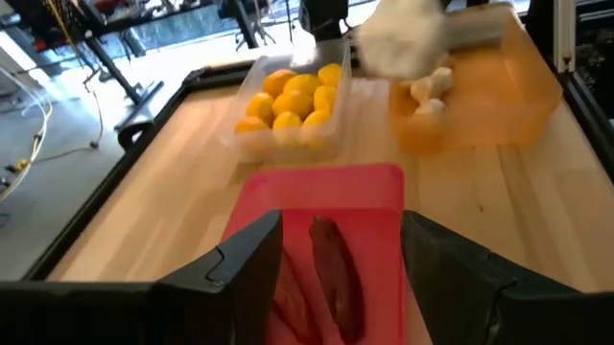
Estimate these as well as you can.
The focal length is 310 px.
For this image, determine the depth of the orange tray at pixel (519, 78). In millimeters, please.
446

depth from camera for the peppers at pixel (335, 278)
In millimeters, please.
298

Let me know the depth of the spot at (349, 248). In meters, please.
0.350

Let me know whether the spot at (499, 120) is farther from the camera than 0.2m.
Yes

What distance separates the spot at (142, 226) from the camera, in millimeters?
475

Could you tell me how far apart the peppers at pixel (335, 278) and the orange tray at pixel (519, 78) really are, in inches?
15.7

